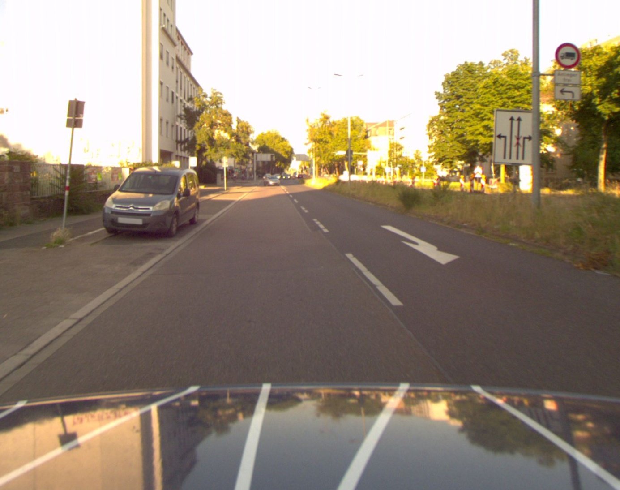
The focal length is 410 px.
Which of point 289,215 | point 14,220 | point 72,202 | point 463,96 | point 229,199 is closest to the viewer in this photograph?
point 14,220

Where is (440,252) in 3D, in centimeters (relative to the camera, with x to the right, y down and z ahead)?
(256, 9, 867)

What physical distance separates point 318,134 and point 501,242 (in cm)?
4435

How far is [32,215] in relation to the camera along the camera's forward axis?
37.1ft

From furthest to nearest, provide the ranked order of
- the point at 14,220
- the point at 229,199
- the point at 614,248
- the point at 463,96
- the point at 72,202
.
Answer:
1. the point at 463,96
2. the point at 229,199
3. the point at 72,202
4. the point at 14,220
5. the point at 614,248

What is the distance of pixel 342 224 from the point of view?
13.3m

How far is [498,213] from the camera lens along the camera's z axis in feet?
35.0

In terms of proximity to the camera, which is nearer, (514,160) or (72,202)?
(514,160)

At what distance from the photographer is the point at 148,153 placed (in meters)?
35.7

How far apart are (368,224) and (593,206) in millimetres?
6076

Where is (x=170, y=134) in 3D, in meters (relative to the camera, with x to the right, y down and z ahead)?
(-14.65, -11.43, 39.84)

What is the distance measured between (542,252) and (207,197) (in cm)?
2186

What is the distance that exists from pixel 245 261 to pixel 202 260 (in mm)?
932

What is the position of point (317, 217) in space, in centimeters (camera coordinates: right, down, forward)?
(19, -107, 1513)

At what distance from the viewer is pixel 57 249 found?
8235 mm

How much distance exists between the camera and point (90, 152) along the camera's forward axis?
112 ft

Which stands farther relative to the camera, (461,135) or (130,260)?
(461,135)

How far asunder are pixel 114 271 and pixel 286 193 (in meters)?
26.5

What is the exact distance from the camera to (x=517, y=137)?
40.1 feet

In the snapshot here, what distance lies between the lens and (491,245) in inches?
371

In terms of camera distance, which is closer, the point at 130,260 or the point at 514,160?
the point at 130,260

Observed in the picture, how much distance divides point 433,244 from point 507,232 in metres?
1.64

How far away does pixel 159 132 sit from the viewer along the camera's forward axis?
3552 centimetres
